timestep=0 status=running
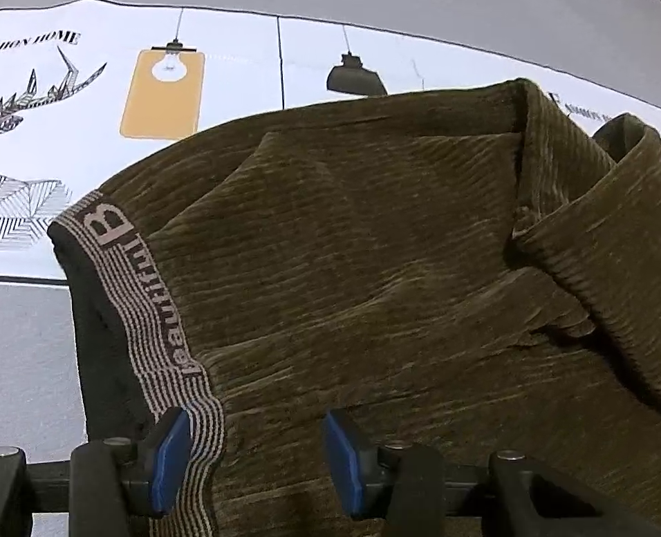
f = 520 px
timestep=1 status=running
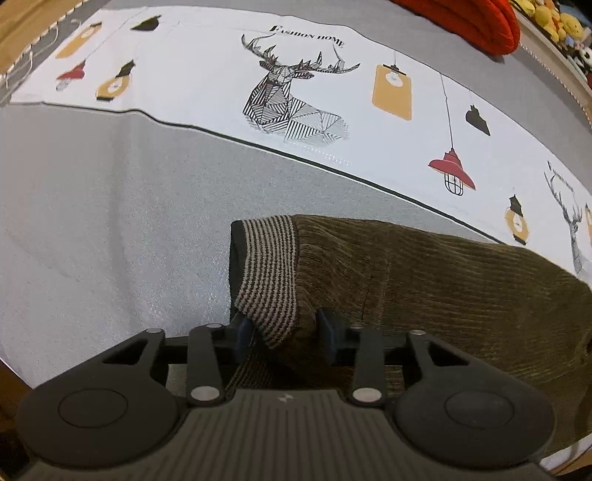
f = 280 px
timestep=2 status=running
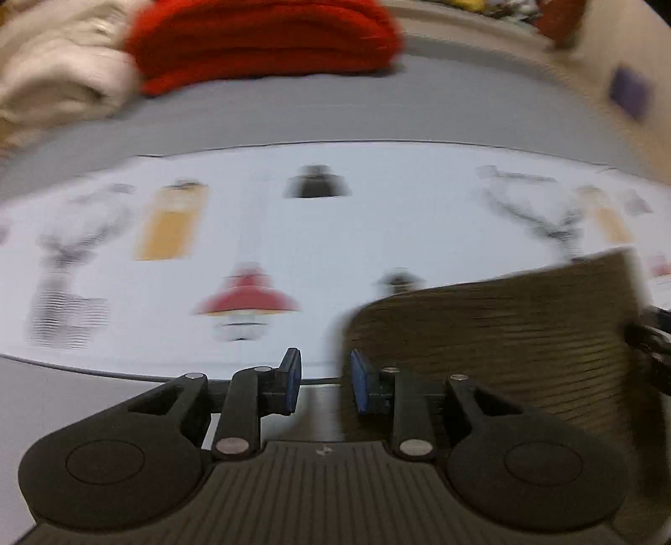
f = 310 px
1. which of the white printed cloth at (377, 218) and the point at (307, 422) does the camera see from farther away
Depth comparison of the white printed cloth at (377, 218) and the point at (307, 422): the farther is the white printed cloth at (377, 218).
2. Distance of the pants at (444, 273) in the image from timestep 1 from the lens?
From where the picture was taken, the pants at (444, 273) in the image from timestep 1 is about 185 mm away.
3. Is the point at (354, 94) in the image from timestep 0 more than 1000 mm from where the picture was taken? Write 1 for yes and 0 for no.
0
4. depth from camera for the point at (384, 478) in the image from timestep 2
The point at (384, 478) in the image from timestep 2 is at a depth of 51 mm.
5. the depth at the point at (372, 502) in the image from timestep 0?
From the lens, the point at (372, 502) in the image from timestep 0 is about 95 mm away.
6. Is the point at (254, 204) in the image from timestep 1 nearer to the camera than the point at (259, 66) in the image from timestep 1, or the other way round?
Looking at the point at (259, 66) in the image from timestep 1 and the point at (254, 204) in the image from timestep 1, the camera sits closer to the point at (254, 204) in the image from timestep 1.
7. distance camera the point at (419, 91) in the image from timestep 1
The distance from the camera to the point at (419, 91) in the image from timestep 1 is 343 mm.
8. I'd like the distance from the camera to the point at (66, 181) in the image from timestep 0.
The point at (66, 181) in the image from timestep 0 lies at roughly 324 mm from the camera.
